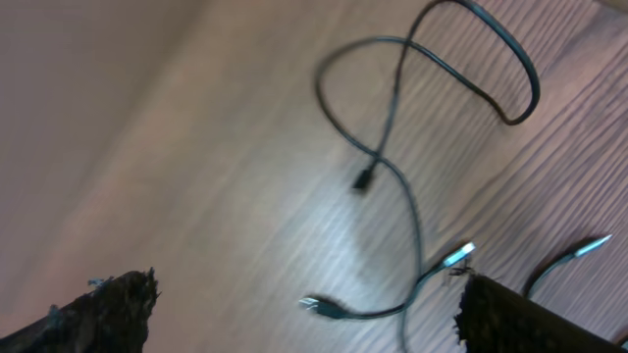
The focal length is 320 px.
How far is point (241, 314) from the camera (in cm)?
33.8
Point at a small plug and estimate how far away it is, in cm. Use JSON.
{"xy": [319, 305], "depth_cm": 31.9}
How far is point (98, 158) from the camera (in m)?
0.408
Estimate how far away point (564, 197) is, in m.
0.277
